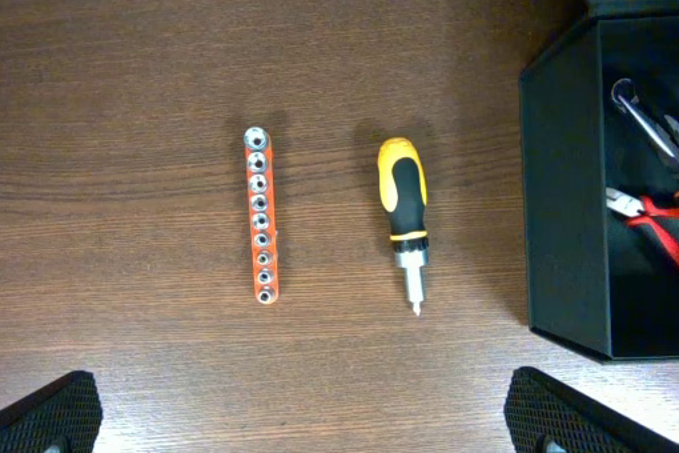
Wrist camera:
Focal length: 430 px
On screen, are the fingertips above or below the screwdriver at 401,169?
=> below
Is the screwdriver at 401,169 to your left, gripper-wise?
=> no
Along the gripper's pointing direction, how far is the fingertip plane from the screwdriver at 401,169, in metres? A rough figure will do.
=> approximately 0.20 m
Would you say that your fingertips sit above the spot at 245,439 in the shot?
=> yes
